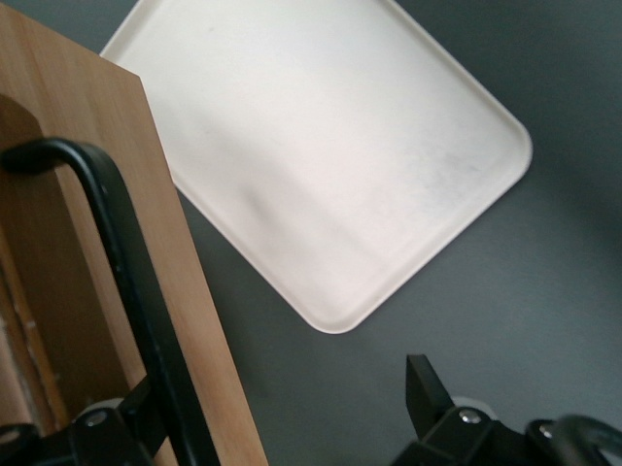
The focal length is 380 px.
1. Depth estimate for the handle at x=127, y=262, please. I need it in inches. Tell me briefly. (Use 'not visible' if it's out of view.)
4.5 inches or so.
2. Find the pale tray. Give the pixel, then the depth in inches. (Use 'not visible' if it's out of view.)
x=321, y=146, 14.5 inches
